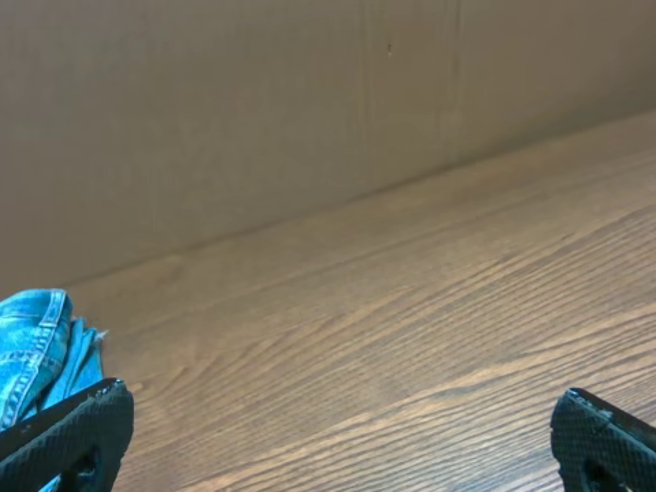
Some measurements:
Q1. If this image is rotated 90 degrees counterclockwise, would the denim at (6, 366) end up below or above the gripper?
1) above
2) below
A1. 2)

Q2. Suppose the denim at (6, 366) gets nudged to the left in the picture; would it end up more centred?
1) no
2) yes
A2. 1)

